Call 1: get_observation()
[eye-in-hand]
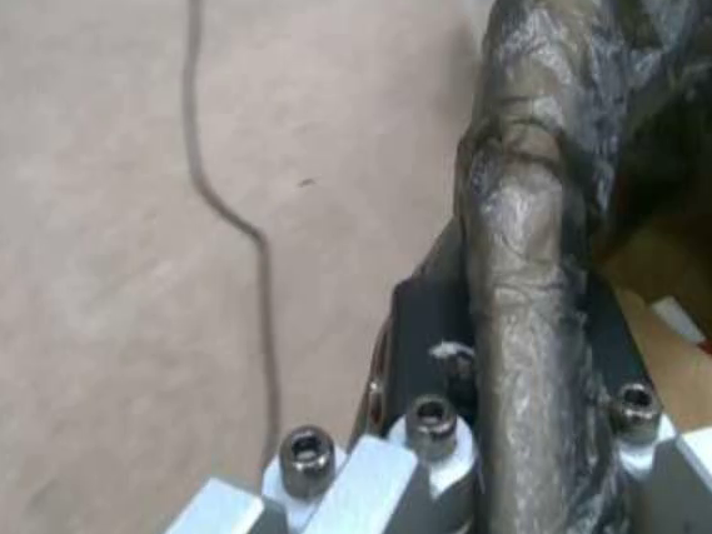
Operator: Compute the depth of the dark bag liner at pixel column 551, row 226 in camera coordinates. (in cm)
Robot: 10.7 centimeters
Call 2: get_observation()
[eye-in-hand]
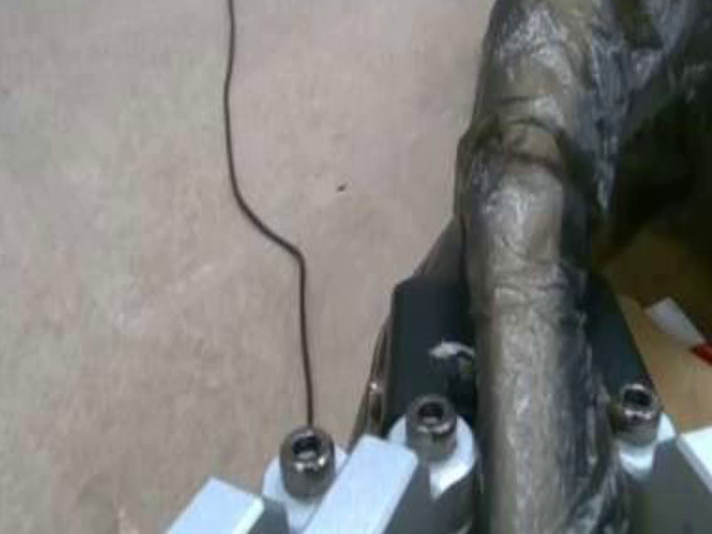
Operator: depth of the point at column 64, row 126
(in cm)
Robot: 90.5 centimeters
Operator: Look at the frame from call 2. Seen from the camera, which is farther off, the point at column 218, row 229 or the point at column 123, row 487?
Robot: the point at column 218, row 229
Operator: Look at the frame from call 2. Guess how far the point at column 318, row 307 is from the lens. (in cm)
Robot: 68.7 centimeters
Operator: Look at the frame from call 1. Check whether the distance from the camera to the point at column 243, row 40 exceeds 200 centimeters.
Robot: no
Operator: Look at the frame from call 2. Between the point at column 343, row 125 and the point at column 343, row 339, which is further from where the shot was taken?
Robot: the point at column 343, row 125
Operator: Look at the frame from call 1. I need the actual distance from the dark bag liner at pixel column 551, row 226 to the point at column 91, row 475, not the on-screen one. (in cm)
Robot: 56.6 centimeters
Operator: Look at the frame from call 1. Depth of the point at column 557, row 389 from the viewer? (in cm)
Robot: 9.5 centimeters
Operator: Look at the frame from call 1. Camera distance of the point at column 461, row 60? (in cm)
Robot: 90.0 centimeters
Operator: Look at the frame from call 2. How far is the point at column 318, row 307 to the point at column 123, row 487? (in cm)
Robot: 23.4 centimeters
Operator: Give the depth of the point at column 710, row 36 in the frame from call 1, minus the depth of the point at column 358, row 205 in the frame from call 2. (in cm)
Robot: -63.9 centimeters
